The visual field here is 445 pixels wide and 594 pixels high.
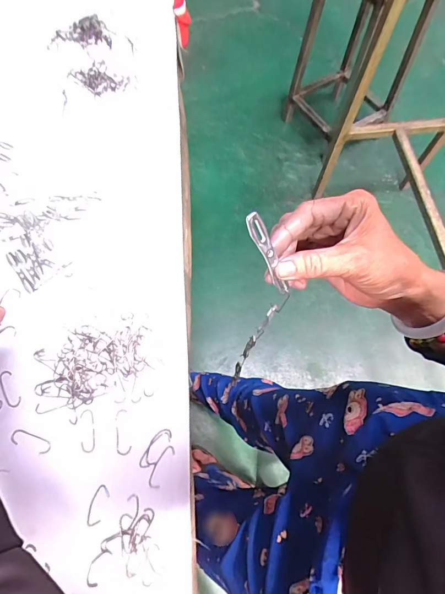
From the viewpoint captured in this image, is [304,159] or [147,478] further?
[304,159]

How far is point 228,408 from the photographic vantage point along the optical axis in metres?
0.822

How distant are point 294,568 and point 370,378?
2.999 feet

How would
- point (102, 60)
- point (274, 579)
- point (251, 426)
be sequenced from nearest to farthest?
point (274, 579)
point (102, 60)
point (251, 426)

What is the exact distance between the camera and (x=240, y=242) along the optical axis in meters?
1.393

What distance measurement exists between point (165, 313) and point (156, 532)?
22.1 centimetres

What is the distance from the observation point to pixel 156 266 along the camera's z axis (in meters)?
0.457

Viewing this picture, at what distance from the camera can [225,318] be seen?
4.161 ft

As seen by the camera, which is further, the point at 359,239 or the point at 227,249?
the point at 227,249

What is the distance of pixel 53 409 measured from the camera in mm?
393

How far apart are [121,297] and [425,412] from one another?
0.397 meters

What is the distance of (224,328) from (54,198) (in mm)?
834

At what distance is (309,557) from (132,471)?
232 mm

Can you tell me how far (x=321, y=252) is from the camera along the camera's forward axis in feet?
0.798

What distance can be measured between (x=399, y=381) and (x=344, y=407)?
823 millimetres

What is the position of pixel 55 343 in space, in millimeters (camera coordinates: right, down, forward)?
(-191, 52, 417)

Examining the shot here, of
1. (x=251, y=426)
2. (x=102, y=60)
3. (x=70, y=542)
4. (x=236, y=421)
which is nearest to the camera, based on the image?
(x=70, y=542)

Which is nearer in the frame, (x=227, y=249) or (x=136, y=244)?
(x=136, y=244)

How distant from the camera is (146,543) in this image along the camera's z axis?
34.9 centimetres

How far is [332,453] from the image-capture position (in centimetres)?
49.6

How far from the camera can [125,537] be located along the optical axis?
349 mm

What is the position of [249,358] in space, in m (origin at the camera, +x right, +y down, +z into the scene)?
(0.089, 0.200, 1.193)

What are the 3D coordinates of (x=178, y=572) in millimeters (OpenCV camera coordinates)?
(-41, 258, 342)
